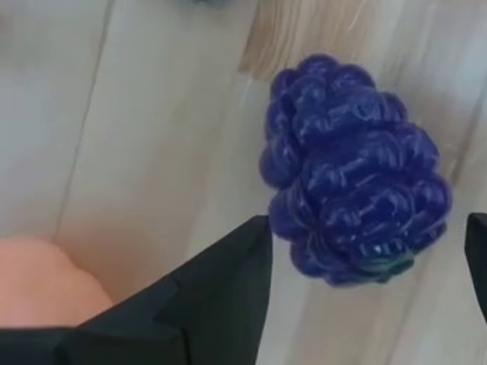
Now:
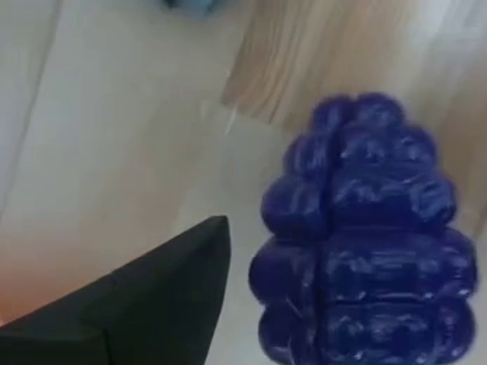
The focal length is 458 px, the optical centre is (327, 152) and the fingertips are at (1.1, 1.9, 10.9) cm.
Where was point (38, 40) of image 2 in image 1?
[93, 42]
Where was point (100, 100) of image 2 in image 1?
[144, 82]
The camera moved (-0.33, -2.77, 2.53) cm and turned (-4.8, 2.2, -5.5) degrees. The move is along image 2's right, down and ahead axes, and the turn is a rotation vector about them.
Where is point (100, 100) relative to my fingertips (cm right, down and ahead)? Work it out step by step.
In image 1: (144, 82)
Lens distortion: small
Without the rotation = (144, 82) rotated by (4.8, -2.2, 5.5) degrees = (129, 22)
Disparity in y = 22 - 100 = -78 px
Pixels from centre = 22 - 152 = -130 px
Depth = (focal length × move down - pixels from centre × move ahead) / disparity = (458 × (-2.77) - (-130) × 2.53) / (-78) = (-1268.66 - (-328.9)) / (-78) = -939.76 / (-78) = 12.0 cm
Right of the camera = (x - centre x) × depth / focal length = (100 - 327) × 12.0 / 458 = -5.9 cm
Down from the camera = (y - centre y) × depth / focal length = (100 - 152) × 12.0 / 458 = -1.4 cm
From the fingertips = (right, down, depth) - fingertips = (-5.9, -1.4, 12.0) - (1.1, 1.9, 10.9) = (-7.0, -3.3, 1.1) cm
Between the fingers? no
